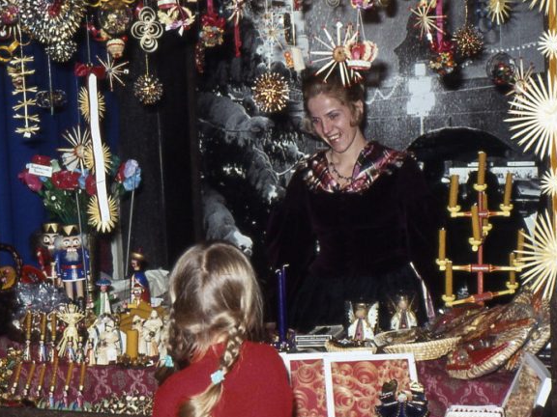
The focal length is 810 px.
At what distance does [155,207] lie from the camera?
463 centimetres

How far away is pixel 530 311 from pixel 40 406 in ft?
5.26

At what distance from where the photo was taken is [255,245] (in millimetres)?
4753

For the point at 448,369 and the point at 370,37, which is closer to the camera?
the point at 448,369

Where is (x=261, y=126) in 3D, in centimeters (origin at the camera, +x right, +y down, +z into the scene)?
(-10, -47, 466)

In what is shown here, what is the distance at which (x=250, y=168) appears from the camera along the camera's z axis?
4.70 meters

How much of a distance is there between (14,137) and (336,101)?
1.51 meters

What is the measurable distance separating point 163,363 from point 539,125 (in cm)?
136

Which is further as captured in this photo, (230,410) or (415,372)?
(415,372)

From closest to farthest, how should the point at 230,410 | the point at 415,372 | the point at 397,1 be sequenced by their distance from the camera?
1. the point at 230,410
2. the point at 415,372
3. the point at 397,1

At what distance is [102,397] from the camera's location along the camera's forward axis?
2.73 metres

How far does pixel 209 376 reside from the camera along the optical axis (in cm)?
178

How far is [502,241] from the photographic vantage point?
4.18 m

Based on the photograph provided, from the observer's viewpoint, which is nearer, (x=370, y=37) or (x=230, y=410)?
(x=230, y=410)

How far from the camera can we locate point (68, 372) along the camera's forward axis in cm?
275

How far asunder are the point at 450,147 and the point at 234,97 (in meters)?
1.26

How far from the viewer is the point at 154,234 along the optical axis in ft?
15.3

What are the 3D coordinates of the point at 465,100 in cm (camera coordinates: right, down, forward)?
(99, -57, 430)

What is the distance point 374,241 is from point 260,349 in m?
1.44

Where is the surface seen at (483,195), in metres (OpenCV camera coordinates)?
(0.70, -0.04, 2.76)

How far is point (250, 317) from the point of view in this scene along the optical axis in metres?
1.85

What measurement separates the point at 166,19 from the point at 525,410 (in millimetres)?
1641

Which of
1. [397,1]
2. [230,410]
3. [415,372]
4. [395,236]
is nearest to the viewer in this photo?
[230,410]
